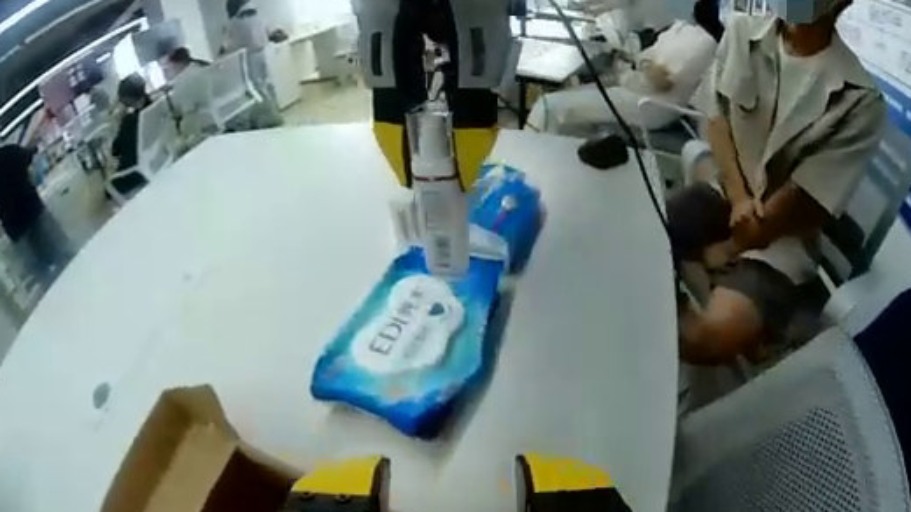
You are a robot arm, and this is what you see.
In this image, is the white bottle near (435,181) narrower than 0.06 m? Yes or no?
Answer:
yes
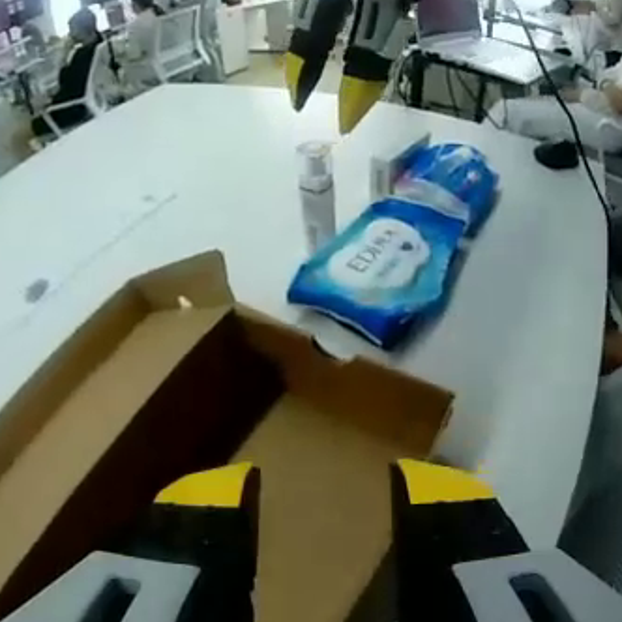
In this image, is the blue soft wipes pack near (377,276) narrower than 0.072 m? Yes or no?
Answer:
no
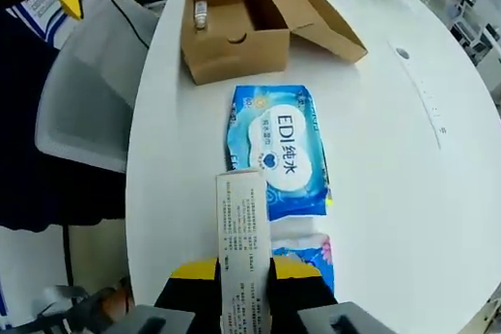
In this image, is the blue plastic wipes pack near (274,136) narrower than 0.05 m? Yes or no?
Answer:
no
